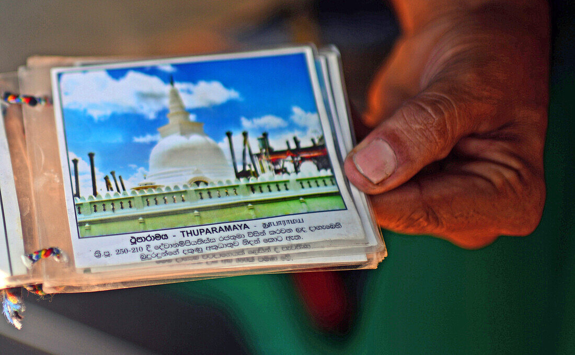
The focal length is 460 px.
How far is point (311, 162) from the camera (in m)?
0.175
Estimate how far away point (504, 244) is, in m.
0.243
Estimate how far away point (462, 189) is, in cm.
18.5
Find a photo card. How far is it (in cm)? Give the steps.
Pixel: (199, 156)
Opposite edges: (61, 154), (339, 161)
Size in the image = √((339 − 61)² + (161 − 154)²) = 278 px
Real size ≈ 10.4 cm
Depth = focal length × real size / size in the image = 460 × 10.4 / 278 = 17.2 cm
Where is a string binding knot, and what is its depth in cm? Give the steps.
Pixel: (44, 255)
Opposite edges: (22, 259), (65, 253)
Size in the image = √((65 − 22)² + (259 − 253)²) = 43 px
Real size ≈ 1.4 cm
Depth = focal length × real size / size in the image = 460 × 1.4 / 43 = 15.0 cm
